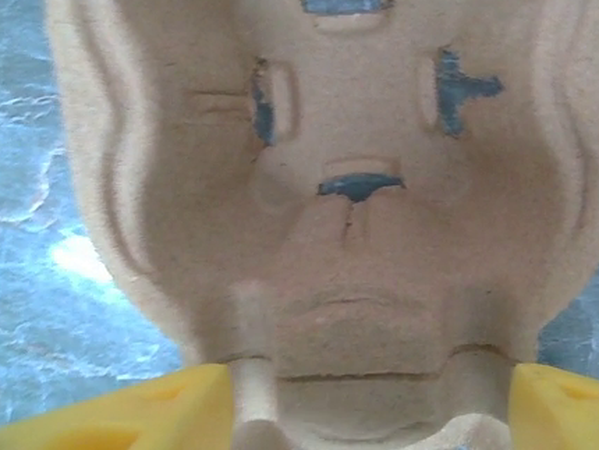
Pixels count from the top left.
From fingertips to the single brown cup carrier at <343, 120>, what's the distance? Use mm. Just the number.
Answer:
71
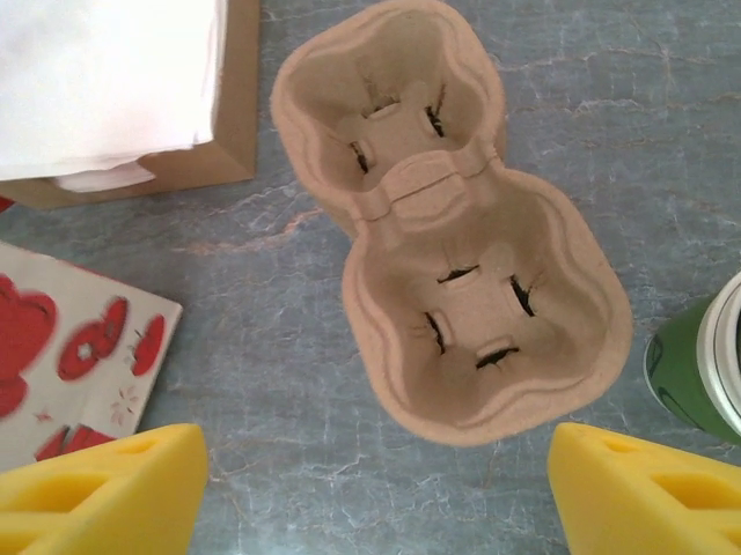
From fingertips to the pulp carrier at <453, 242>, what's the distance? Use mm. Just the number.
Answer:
130
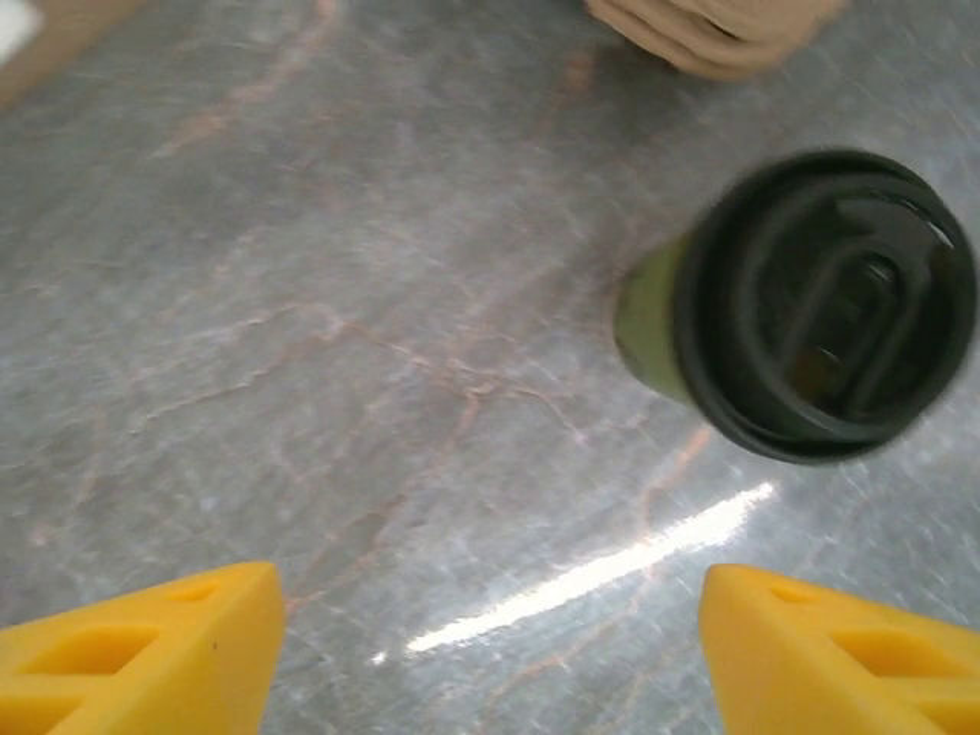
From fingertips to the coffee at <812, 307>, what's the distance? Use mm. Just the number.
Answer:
118
